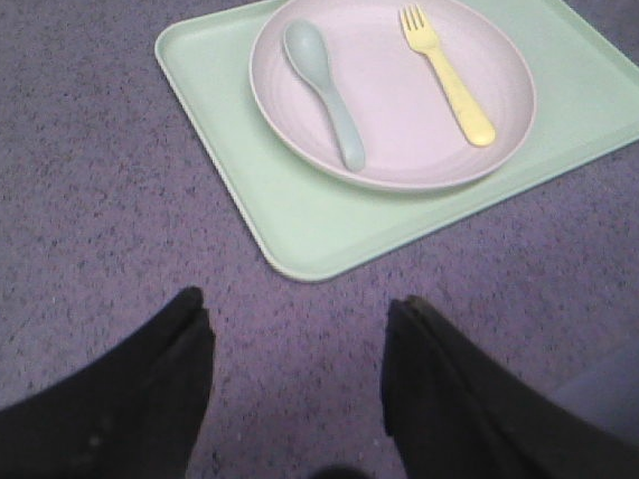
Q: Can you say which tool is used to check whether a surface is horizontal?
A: A spirit level
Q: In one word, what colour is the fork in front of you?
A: Yellow
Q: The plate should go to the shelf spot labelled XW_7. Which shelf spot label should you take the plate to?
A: XW_7
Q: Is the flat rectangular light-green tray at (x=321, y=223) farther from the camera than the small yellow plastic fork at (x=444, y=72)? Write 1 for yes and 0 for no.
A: 0
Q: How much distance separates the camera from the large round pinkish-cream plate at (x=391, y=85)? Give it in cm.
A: approx. 44.8 centimetres
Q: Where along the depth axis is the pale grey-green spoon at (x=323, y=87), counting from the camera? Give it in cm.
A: approx. 42.0 centimetres
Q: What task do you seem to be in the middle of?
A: Setting out or clearing tableware
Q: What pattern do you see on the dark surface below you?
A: Small light speckles
